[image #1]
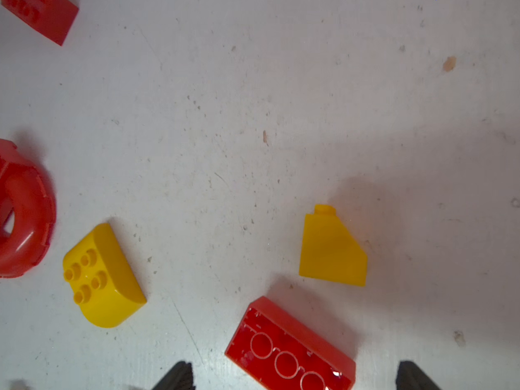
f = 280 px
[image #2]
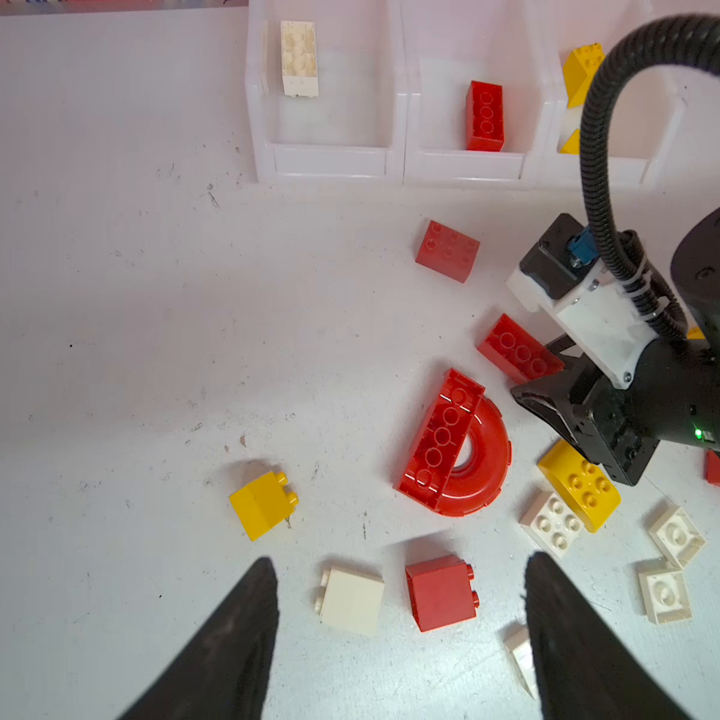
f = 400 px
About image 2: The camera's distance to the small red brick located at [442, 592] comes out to 0.268 m.
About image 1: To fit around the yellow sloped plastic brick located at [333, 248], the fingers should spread 0.029 m.
